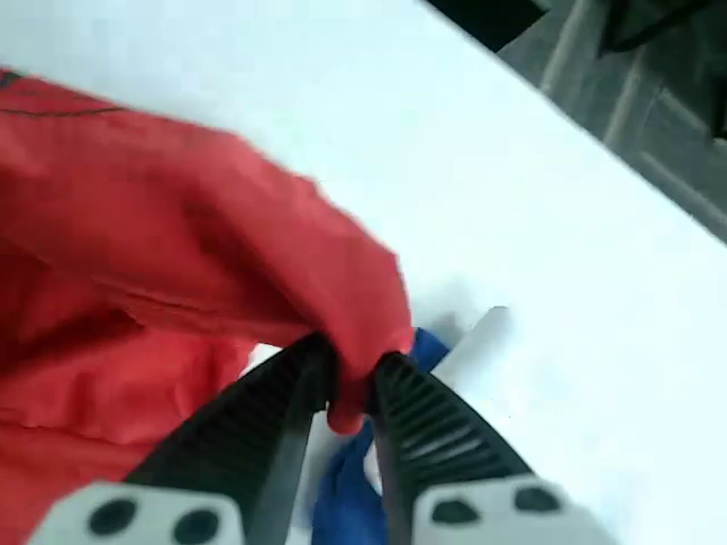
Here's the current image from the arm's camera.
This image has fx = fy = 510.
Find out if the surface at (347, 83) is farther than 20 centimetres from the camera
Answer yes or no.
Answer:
Yes
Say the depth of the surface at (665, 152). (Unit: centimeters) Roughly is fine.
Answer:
142
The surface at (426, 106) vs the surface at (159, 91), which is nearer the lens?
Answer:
surface at (159, 91)
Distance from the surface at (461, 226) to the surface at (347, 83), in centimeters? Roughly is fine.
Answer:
11
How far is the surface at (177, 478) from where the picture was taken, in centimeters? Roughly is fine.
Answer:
8
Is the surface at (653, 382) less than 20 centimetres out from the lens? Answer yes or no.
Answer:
No
